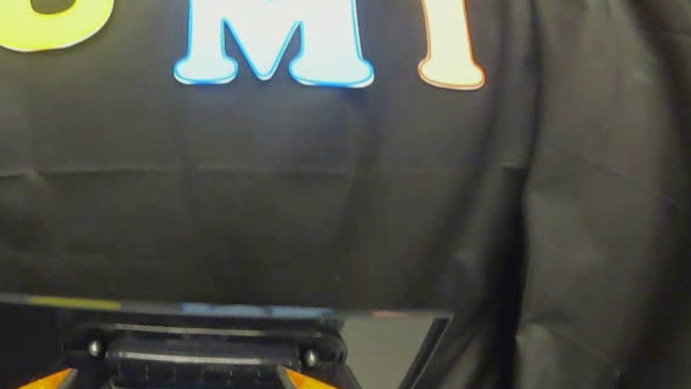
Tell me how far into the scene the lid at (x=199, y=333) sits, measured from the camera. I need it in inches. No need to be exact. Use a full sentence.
In camera coordinates, the lid at (x=199, y=333) has a depth of 9 in.

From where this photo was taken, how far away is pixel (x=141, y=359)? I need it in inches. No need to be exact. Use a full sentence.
The range from the camera to pixel (x=141, y=359) is 8 in.

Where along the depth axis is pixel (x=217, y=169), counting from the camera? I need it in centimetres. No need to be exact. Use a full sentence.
The camera is separated from pixel (x=217, y=169) by 68 cm.

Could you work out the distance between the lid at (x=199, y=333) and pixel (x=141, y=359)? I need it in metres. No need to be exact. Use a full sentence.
The Euclidean distance from the lid at (x=199, y=333) to pixel (x=141, y=359) measures 0.04 m.

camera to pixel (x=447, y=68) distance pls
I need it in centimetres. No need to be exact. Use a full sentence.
From where the picture was taken, pixel (x=447, y=68) is about 77 cm away.

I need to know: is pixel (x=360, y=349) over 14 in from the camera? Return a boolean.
False

